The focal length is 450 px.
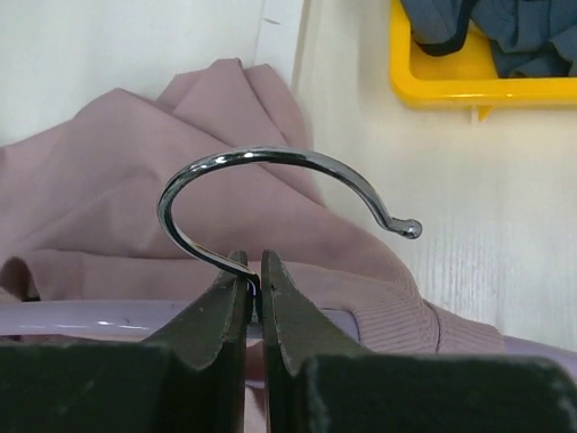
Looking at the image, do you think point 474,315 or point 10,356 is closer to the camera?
point 10,356

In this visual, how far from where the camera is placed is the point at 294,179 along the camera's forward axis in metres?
0.303

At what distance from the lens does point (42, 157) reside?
0.339 metres

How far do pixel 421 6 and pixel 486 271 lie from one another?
6.72 inches

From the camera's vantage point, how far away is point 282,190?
291 millimetres

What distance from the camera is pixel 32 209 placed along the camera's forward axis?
0.321 meters

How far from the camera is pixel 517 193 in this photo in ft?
0.984

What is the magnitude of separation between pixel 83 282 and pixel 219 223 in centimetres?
9.3

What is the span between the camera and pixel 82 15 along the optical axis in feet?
1.164

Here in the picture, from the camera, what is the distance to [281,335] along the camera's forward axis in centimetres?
8.2

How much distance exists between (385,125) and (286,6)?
11.2 cm

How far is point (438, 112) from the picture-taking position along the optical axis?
0.311 m

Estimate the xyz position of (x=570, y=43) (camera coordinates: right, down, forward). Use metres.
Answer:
(0.171, -0.105, 0.272)

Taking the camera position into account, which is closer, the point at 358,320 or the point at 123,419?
the point at 123,419

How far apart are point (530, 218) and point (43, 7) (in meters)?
0.412

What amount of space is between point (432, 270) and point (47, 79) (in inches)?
13.11

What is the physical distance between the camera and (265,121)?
11.31 inches

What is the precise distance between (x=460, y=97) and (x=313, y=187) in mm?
108

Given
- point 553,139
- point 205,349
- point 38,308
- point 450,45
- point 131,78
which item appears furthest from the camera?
point 131,78

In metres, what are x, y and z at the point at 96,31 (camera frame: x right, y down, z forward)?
(-0.157, -0.152, 0.352)

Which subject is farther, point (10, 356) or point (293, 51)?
point (293, 51)

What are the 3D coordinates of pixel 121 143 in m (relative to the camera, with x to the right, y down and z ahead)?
(-0.121, -0.053, 0.317)

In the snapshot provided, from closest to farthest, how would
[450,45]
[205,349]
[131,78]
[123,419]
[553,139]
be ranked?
[123,419]
[205,349]
[450,45]
[553,139]
[131,78]
